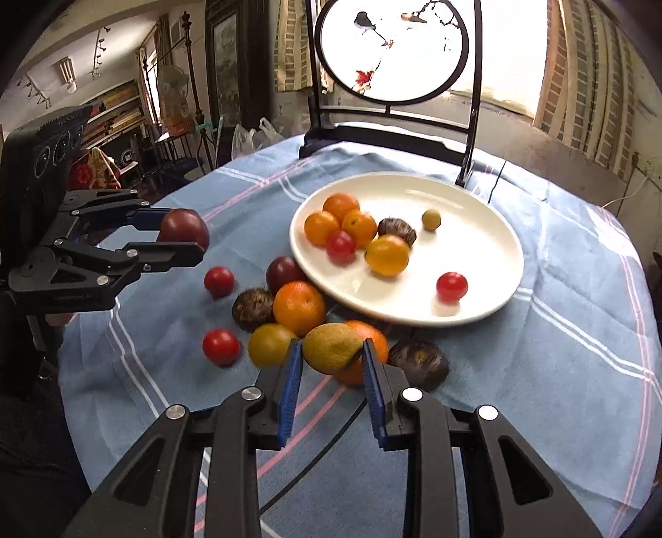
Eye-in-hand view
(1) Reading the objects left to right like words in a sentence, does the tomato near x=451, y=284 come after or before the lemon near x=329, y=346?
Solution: After
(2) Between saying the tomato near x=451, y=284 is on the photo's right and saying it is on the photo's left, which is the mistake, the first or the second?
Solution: The second
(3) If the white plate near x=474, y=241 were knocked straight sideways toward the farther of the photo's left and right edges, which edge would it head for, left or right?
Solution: Left
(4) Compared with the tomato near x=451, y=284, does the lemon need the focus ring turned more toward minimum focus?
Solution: Yes
